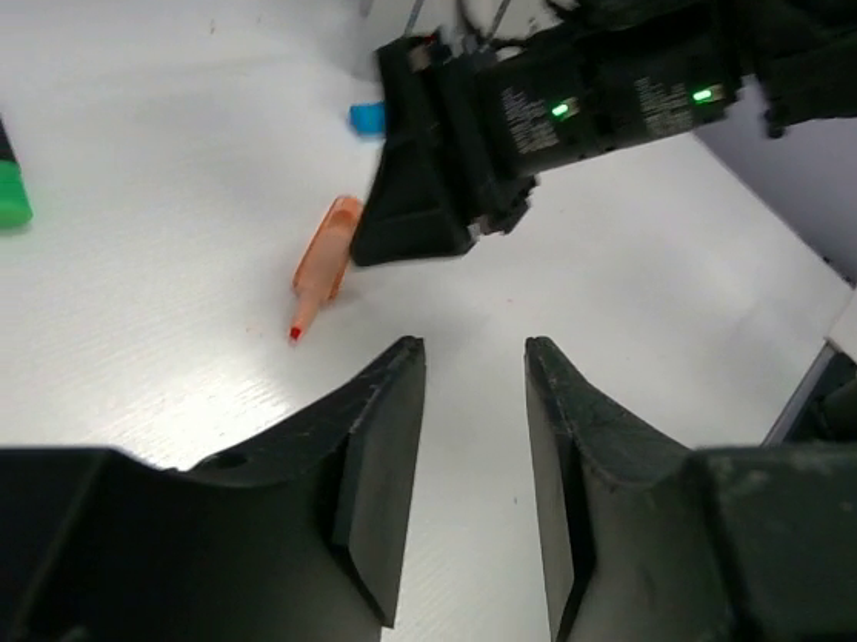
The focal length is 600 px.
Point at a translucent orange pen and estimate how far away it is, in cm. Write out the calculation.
Location: (323, 265)
Opposite edges: (300, 260), (341, 277)
Apparent size = sqrt((341 - 300)^2 + (277 - 260)^2) = 44 px
Real size: about 2.6 cm
Depth = focal length * real size / apparent size = 600 * 2.6 / 44 = 35.5 cm
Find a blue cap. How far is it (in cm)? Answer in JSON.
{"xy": [366, 117], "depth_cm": 45.4}
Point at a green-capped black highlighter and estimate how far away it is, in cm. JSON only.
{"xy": [16, 207], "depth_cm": 29.6}
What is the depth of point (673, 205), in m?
0.597
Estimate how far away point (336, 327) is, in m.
0.350
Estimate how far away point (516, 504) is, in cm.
33.2
